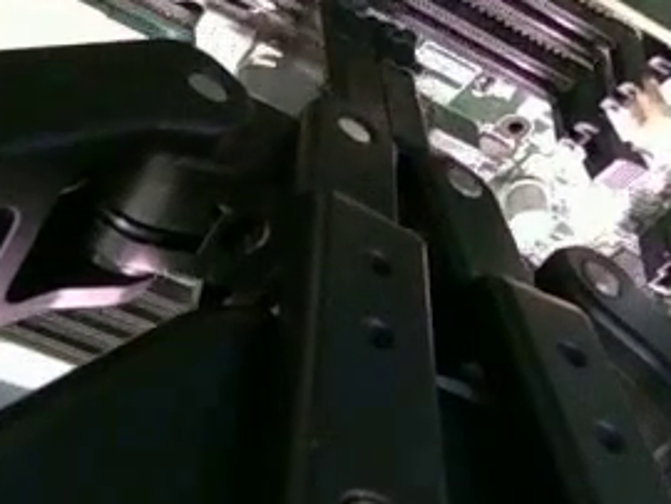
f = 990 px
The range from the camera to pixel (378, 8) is 0.151 metres.
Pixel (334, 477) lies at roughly 0.068 metres from the camera.
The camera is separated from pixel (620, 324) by 0.115 metres.
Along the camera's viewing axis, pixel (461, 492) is 0.083 metres out.
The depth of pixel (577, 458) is 0.081 metres.
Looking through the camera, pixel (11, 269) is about 0.098 metres away.
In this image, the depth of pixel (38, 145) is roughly 0.090 metres.
